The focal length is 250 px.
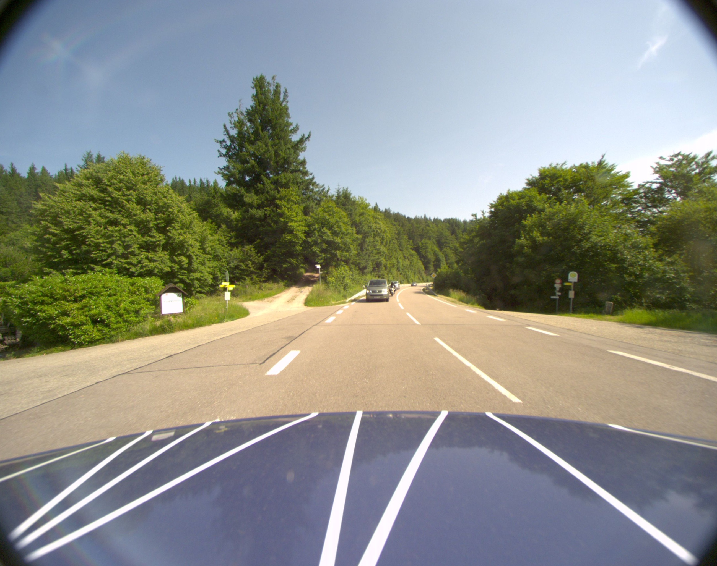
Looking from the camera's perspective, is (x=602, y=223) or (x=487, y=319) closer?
(x=487, y=319)

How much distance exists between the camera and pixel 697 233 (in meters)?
18.7

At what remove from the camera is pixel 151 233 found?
56.7 feet

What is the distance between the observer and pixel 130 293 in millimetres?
14686

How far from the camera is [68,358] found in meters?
9.93

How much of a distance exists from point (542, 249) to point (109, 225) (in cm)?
3073

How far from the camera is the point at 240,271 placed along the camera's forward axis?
28658mm

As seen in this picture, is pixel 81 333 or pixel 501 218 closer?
pixel 81 333

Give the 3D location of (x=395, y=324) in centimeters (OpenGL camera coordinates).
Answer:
(145, -158, -1015)

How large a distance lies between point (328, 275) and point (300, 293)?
7.60 metres

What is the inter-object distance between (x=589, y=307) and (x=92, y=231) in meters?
32.7

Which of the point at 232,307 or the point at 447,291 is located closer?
the point at 232,307

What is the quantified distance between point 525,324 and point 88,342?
64.5ft

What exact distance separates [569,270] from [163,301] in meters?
27.2

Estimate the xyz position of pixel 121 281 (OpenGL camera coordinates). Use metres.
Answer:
(-13.47, 0.24, -14.19)

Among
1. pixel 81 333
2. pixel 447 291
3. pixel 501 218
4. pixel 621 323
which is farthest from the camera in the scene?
pixel 501 218

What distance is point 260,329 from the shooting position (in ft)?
35.0

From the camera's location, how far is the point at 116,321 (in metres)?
12.5

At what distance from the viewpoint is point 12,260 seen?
47.9m

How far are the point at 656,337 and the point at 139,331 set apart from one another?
2191 centimetres

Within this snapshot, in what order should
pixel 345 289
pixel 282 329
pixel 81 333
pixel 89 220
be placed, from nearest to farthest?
pixel 282 329, pixel 81 333, pixel 89 220, pixel 345 289

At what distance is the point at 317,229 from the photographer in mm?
31035

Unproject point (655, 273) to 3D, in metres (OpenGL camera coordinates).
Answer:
(17.64, 0.74, -15.03)
